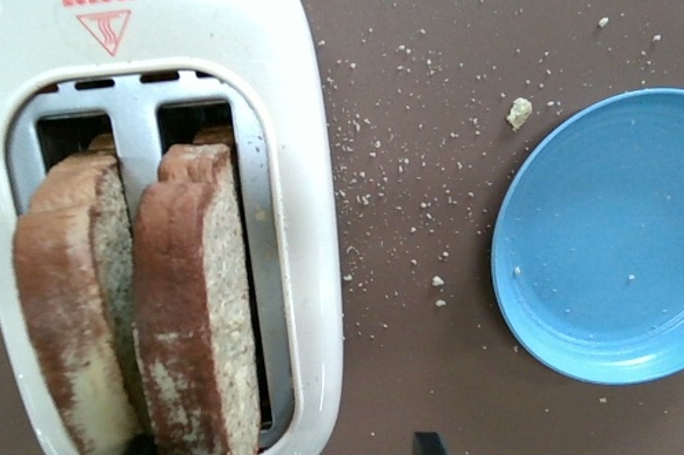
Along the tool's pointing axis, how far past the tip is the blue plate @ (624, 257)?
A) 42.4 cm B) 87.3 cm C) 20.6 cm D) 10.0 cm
C
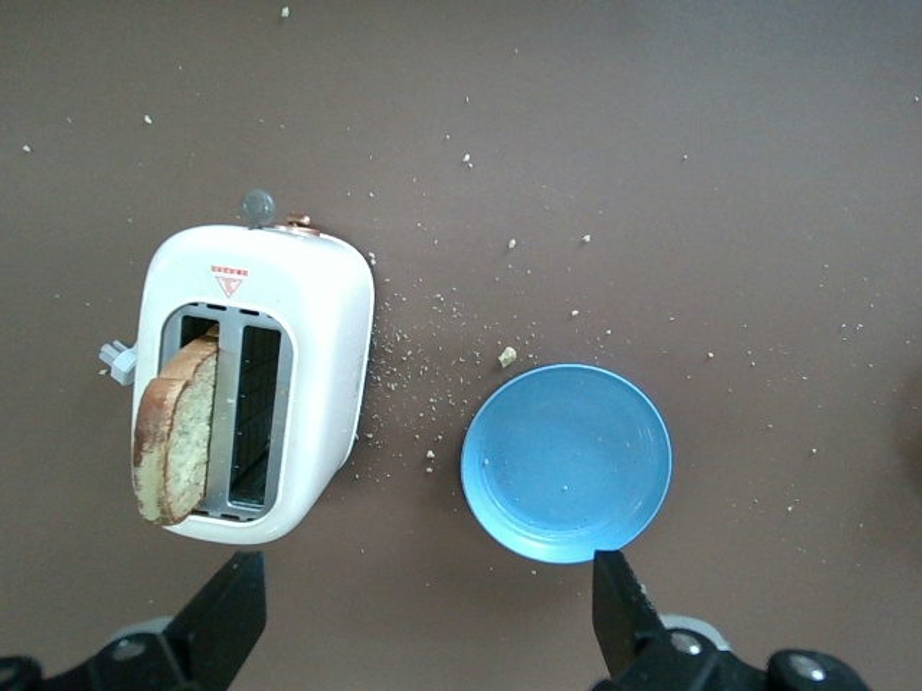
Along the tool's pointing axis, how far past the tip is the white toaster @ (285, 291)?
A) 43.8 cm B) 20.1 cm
B
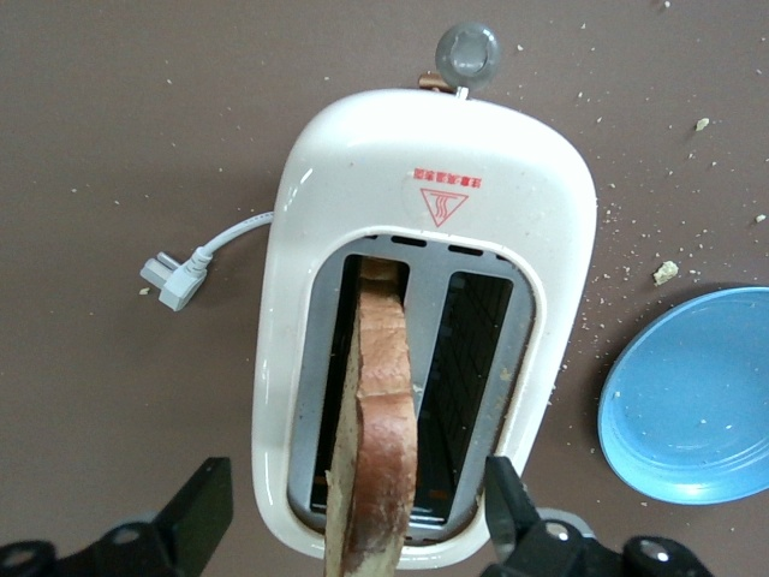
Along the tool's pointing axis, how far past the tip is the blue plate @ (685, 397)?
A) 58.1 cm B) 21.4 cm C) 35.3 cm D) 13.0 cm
B
